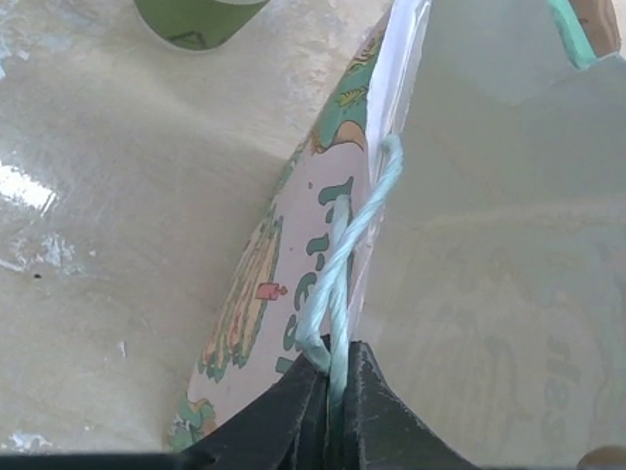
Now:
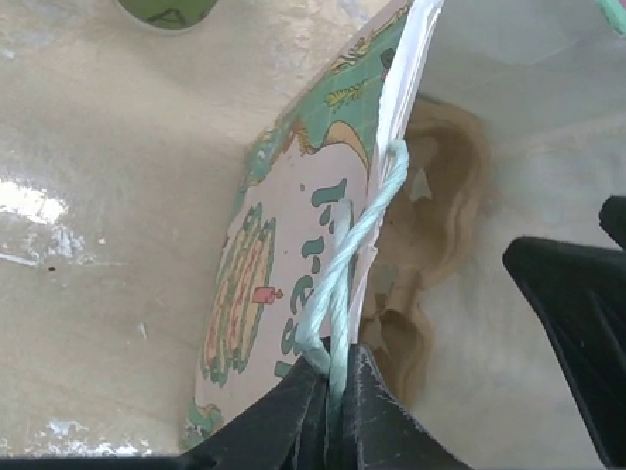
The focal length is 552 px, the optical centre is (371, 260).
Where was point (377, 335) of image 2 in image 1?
hidden
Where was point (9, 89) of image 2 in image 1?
[19, 90]
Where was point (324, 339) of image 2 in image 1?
moved
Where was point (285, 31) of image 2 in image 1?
[302, 63]
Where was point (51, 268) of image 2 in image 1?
[37, 276]
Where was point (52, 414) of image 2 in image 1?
[17, 426]
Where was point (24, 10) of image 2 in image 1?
[45, 13]
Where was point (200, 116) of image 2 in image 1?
[208, 138]
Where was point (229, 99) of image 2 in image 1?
[239, 124]
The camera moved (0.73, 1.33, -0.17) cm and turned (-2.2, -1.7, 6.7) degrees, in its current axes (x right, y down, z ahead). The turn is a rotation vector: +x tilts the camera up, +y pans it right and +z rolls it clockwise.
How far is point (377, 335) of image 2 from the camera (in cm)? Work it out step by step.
Same point in image 1: hidden, so can't triangulate
Estimated depth ≈ 33.7 cm
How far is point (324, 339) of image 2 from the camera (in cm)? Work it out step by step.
Same point in image 1: it moved, so can't triangulate
Estimated depth ≈ 11.7 cm
